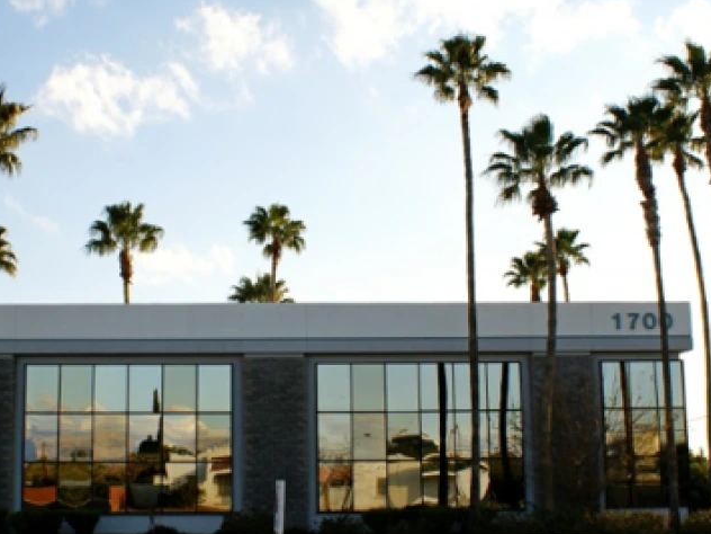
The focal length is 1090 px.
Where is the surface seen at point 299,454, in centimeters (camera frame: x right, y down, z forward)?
(-179, 602, 3471)

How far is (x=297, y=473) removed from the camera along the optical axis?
3456 centimetres

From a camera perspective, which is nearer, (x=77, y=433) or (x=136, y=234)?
(x=77, y=433)

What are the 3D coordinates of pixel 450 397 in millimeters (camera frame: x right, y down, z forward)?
(3103, 4273, 35852)

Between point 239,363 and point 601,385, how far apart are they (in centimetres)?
1204

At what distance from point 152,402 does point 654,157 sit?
18567 millimetres

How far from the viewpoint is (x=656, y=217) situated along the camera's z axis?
3685 centimetres

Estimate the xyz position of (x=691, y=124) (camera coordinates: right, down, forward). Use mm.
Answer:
(11025, -4666, 36946)

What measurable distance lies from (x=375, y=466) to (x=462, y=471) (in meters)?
2.83

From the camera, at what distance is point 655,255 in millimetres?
36513

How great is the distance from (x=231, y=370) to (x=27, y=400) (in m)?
6.80

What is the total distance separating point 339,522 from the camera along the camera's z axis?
106ft

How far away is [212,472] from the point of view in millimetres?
34848

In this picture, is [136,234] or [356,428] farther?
[136,234]

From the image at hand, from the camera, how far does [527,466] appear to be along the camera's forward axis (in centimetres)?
3573

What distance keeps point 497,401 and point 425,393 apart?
7.95ft

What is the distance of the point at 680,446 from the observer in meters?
37.0

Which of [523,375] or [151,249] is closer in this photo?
[523,375]

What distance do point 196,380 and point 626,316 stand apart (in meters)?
14.5

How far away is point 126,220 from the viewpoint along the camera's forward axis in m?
48.9

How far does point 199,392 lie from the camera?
35313 mm
